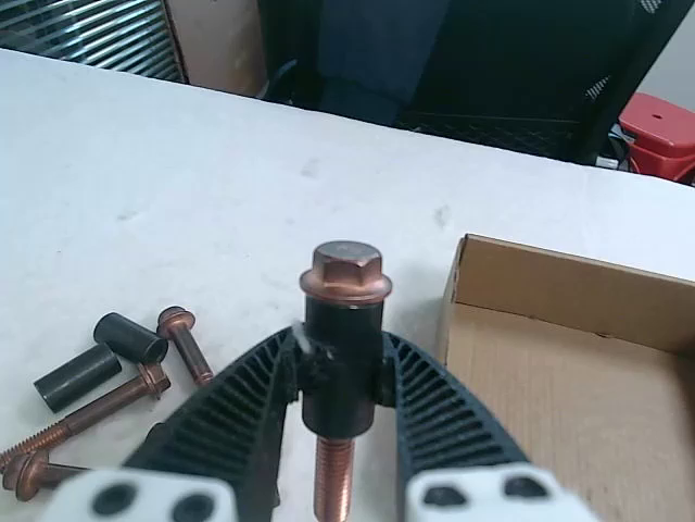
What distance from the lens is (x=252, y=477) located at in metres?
0.082

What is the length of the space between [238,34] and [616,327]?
1.226 m

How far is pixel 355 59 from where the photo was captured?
0.463 m

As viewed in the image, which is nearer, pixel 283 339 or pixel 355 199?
pixel 283 339

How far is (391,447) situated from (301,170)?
9.43 inches

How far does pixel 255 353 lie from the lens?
114mm

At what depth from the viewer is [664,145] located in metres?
1.013

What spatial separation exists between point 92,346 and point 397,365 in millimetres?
211

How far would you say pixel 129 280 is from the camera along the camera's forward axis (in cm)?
29.5

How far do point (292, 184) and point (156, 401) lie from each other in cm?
19.7

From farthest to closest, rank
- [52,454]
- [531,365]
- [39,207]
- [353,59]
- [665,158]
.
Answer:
[665,158], [353,59], [39,207], [531,365], [52,454]

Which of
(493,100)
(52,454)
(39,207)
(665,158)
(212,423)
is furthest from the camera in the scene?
(665,158)

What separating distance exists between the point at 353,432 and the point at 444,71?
518 millimetres

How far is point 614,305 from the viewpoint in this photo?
0.883ft

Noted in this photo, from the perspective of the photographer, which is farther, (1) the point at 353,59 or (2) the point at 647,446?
(1) the point at 353,59

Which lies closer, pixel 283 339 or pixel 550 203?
pixel 283 339

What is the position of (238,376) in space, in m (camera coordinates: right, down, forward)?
(-0.026, 0.025, 0.106)

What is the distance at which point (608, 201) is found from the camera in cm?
39.3

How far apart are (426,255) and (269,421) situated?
24.3cm

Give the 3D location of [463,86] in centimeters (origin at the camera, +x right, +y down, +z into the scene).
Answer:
(12.4, -20.5, 57.6)

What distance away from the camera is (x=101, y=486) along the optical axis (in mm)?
73

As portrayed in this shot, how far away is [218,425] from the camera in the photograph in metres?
0.093

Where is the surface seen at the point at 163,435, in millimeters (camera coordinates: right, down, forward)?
(-35, 31, 88)
